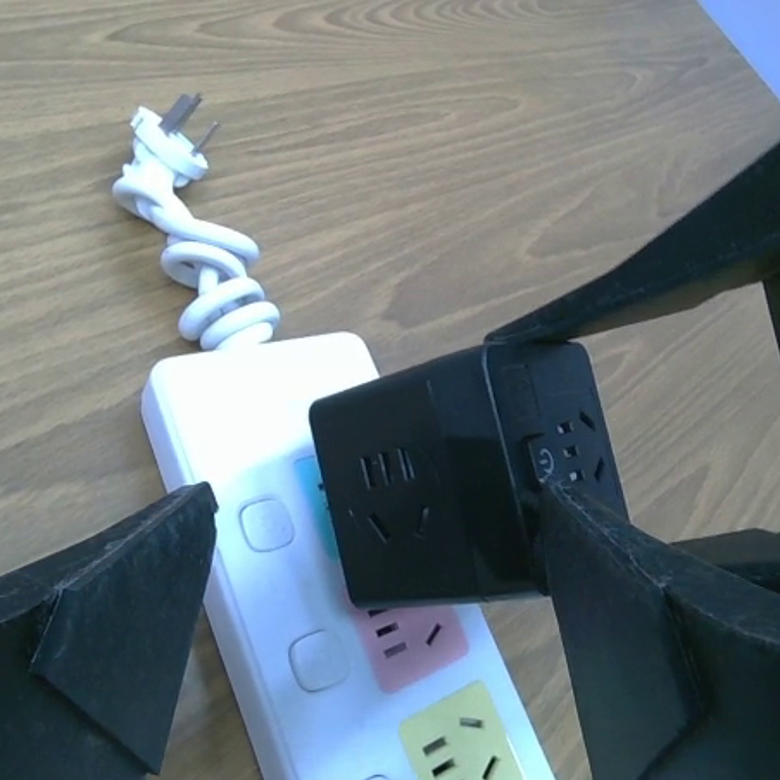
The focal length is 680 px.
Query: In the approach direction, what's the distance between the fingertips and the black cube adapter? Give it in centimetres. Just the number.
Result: 1.5
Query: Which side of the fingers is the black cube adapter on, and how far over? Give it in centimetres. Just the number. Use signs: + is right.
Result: +1.4
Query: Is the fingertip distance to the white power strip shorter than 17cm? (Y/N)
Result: Y
